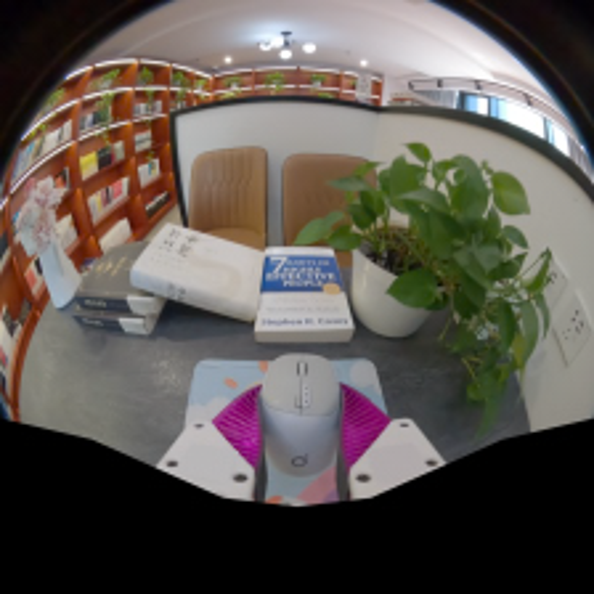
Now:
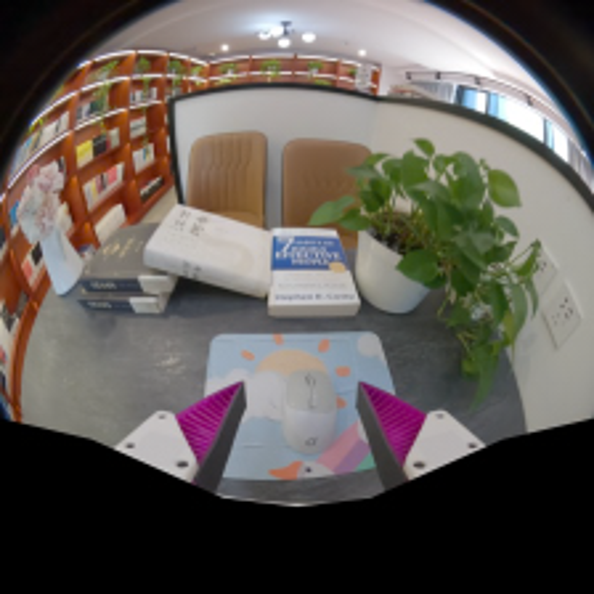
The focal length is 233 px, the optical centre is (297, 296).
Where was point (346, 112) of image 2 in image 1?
[347, 125]
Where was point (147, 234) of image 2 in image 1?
[137, 254]
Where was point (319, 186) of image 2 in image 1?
[320, 203]
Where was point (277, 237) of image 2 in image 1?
[269, 257]
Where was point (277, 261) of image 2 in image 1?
[267, 282]
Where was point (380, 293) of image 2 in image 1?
[377, 315]
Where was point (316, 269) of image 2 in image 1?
[309, 291]
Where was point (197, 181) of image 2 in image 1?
[199, 198]
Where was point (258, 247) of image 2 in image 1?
[248, 268]
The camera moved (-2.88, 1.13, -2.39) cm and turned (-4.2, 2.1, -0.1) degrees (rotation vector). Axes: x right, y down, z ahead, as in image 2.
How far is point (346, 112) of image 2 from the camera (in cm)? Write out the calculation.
Match in image 1: (347, 125)
Lens distortion: too large to triangulate
Depth by eye ~ 90.8 cm
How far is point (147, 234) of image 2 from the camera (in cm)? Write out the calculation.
Match in image 1: (137, 254)
Lens distortion: too large to triangulate
Depth by eye ~ 39.0 cm
